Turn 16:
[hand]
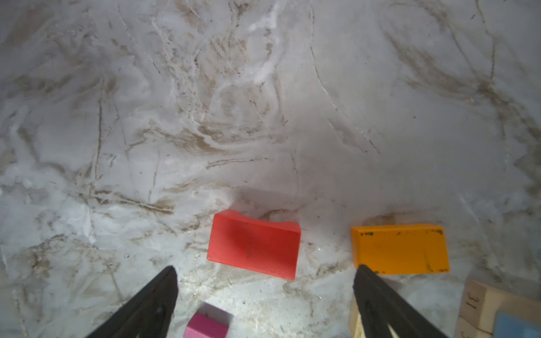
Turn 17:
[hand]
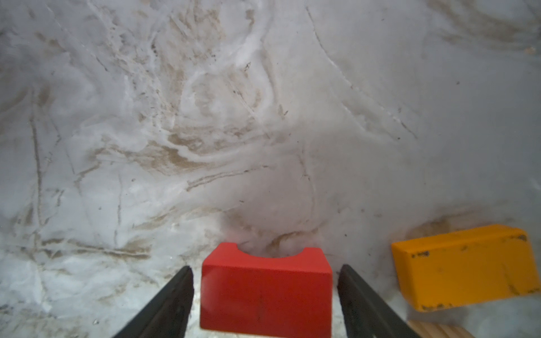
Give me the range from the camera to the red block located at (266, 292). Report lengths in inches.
3.3
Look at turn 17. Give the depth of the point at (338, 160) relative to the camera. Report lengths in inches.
4.5
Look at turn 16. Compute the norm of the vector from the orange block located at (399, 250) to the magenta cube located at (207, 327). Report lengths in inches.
5.9
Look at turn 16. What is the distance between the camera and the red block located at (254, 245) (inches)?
5.0
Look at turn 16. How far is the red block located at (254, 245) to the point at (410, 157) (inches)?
5.3
